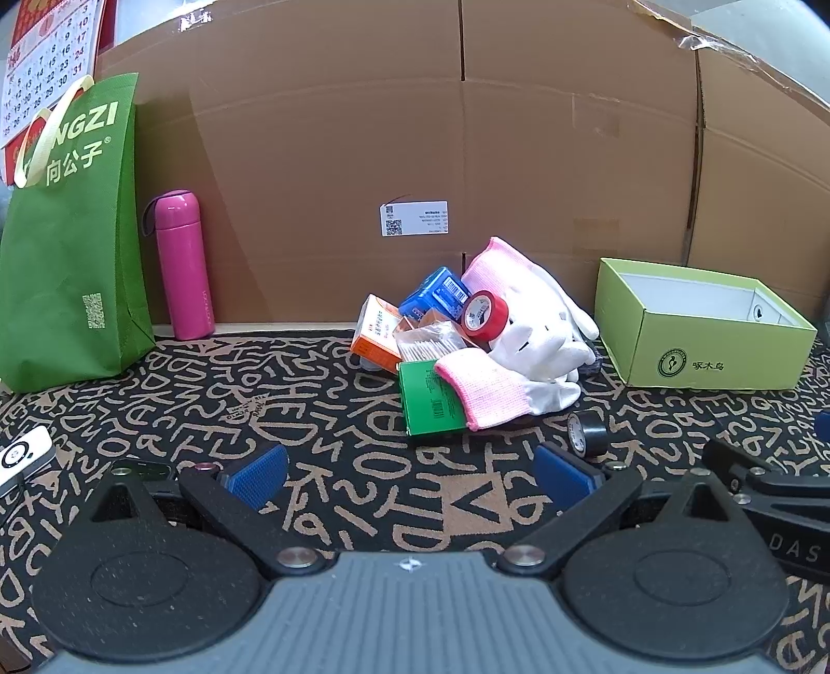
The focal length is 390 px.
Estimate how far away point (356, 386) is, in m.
0.378
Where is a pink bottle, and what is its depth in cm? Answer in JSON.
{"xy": [181, 264], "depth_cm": 42.9}
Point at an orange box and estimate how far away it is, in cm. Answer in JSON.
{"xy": [375, 332], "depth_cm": 39.0}
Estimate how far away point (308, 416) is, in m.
0.336
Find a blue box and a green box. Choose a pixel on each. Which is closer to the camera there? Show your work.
Blue box: pixel (433, 292), depth ≈ 40.2 cm
Green box: pixel (430, 396), depth ≈ 30.6 cm
Depths: 30.6 < 40.2
Closer to the camera: green box
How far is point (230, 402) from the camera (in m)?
0.349
